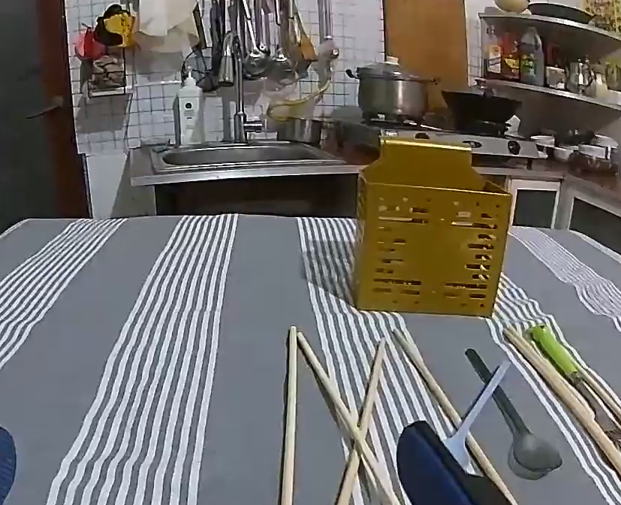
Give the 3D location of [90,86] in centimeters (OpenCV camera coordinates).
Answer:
(-67.4, -55.3, 130.0)

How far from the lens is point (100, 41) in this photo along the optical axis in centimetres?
125.0

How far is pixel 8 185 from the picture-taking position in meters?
1.45

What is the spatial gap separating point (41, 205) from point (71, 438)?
1549 mm

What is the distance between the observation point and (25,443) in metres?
0.24

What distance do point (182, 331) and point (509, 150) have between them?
1.48 m

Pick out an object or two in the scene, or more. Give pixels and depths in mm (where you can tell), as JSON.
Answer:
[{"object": "green-handled fork", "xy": [572, 373], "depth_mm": 363}, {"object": "sink", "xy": [234, 155]}, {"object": "light blue spoon", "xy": [459, 439], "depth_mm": 286}, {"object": "table", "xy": [129, 347], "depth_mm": 363}, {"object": "yellow perforated utensil holder", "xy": [431, 242], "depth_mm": 441}, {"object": "dark grey spoon", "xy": [516, 418], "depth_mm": 310}]

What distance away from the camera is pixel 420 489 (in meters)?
0.10

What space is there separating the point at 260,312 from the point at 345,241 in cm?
23.5

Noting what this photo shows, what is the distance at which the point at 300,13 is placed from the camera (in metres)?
1.61

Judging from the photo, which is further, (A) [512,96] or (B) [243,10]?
(A) [512,96]

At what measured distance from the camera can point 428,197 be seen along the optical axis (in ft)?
1.41

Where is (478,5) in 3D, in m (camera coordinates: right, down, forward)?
(0.856, -1.159, 1.877)

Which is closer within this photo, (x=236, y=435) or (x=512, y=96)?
(x=236, y=435)

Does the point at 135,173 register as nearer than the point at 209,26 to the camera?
Yes

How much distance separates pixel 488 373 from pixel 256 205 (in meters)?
0.99

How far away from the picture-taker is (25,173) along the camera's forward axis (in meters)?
1.46

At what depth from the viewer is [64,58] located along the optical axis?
1367 millimetres
